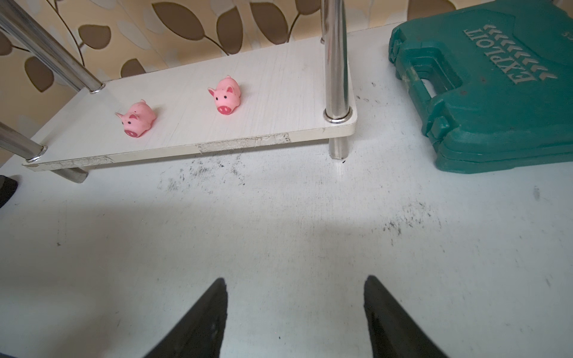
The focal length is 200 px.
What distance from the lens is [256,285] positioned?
210 millimetres

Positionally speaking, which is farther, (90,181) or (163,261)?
(90,181)

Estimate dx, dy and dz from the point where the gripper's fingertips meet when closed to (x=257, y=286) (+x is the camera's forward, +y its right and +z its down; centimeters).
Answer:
(11.5, -3.5, 5.7)

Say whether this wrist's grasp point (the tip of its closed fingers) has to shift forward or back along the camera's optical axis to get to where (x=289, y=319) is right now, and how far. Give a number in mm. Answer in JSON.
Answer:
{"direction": "forward", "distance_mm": 92}

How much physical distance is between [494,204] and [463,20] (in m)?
0.240

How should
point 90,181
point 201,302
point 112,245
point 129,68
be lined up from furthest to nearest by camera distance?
1. point 129,68
2. point 90,181
3. point 112,245
4. point 201,302

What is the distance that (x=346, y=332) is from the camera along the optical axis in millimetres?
173

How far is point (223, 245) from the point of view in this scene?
24.5 cm

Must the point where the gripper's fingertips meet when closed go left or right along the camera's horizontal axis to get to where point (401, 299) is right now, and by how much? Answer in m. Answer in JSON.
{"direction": "right", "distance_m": 0.097}

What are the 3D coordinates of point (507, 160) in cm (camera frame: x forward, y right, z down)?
(19.9, 21.6, -1.4)

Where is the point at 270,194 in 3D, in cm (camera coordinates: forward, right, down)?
(27.0, -2.8, 2.3)

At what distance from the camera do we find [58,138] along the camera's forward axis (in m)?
0.363

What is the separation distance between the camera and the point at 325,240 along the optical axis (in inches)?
8.70

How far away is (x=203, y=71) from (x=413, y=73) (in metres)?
0.351

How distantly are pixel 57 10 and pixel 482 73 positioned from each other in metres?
0.844

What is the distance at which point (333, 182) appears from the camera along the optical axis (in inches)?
10.21

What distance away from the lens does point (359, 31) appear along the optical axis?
1.476 feet

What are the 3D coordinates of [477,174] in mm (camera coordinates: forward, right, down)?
(222, 207, -2)

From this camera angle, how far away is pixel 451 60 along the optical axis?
9.46 inches

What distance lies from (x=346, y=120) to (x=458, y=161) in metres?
0.120

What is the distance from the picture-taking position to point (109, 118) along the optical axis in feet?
1.176

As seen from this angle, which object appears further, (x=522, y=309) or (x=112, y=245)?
(x=112, y=245)

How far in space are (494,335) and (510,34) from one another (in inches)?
12.00

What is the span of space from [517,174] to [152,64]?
76.0cm

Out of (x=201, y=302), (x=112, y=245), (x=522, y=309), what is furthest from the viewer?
(x=112, y=245)

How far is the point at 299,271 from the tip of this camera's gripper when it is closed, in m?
0.122
